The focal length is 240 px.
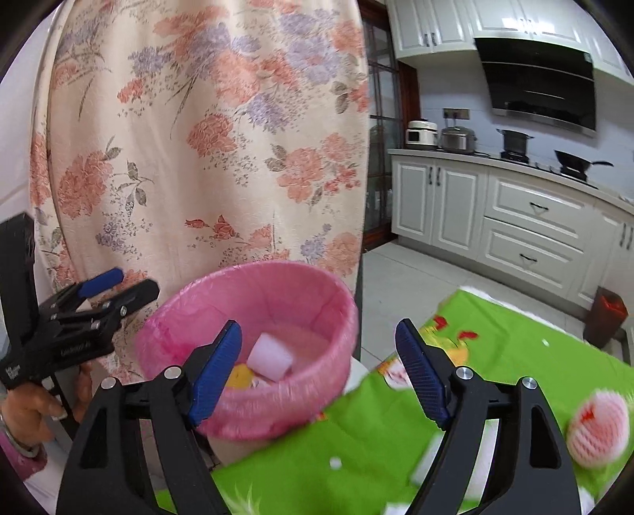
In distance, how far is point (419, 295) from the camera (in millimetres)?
1368

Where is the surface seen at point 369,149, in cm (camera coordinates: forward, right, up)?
(183.4, 42.3, 92.0)

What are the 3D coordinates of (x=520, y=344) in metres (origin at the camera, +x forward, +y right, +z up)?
(0.234, 0.275, -0.113)

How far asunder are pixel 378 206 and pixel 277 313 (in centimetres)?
186.5

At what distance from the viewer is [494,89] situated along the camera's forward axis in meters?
1.06

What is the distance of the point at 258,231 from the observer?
1.317ft

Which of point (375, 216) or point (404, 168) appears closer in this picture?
point (404, 168)

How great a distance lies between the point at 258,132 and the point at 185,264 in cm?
26.2

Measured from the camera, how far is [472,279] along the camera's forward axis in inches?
56.51

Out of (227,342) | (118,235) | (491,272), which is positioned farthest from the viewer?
(491,272)

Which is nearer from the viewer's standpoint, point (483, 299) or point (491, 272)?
point (483, 299)

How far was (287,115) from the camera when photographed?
0.40 metres

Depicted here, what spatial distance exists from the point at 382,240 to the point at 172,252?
1.87 m

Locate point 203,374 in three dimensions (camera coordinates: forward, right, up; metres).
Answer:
(0.074, -0.041, -0.041)

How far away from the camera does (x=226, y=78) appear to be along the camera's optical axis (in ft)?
0.92

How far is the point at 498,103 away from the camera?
113.7 cm

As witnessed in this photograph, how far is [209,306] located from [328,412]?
0.751 ft

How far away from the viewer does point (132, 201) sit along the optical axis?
28.4 centimetres

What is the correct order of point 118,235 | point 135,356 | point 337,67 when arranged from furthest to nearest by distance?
point 337,67 > point 135,356 > point 118,235

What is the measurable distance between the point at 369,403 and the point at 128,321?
0.38 m

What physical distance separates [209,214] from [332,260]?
0.30 meters

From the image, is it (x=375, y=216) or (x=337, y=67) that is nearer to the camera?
(x=337, y=67)

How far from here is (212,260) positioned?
0.41 meters
